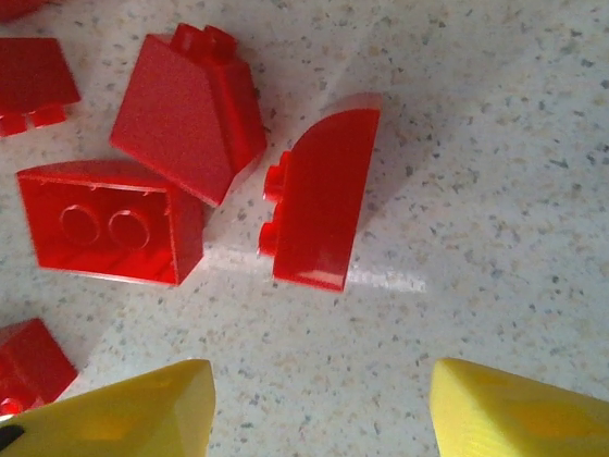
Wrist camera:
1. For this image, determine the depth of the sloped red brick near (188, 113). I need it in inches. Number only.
4
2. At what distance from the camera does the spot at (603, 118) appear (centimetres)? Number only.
11
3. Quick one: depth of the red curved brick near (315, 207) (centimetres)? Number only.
10
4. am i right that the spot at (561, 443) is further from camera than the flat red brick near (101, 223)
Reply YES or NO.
NO.
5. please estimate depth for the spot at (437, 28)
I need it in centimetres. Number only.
11
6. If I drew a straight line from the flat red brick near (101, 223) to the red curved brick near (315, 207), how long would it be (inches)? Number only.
3
